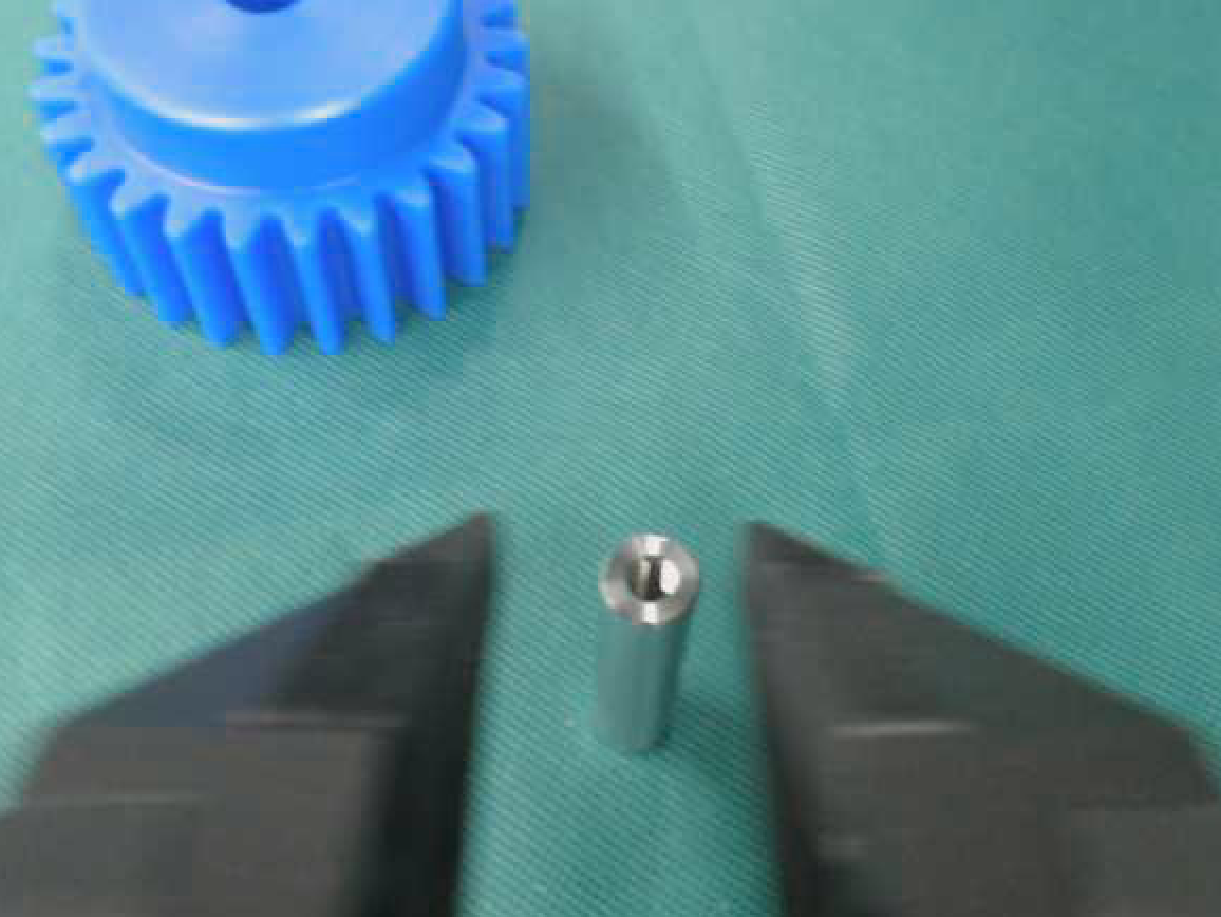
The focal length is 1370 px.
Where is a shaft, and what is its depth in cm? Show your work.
Pixel: (643, 643)
Edges: (599, 642), (685, 644)
Size in pixels = √((685 − 599)² + (644 − 642)²) = 86 px
Real size ≈ 1.1 cm
Depth = focal length × real size / size in pixels = 1370 × 1.1 / 86 = 17.5 cm
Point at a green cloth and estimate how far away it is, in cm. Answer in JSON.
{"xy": [1012, 298], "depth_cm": 24.2}
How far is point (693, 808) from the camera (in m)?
0.196
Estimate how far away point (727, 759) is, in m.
0.200
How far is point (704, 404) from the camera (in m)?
0.229
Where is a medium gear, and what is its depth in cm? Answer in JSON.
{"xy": [282, 142], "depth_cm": 20.0}
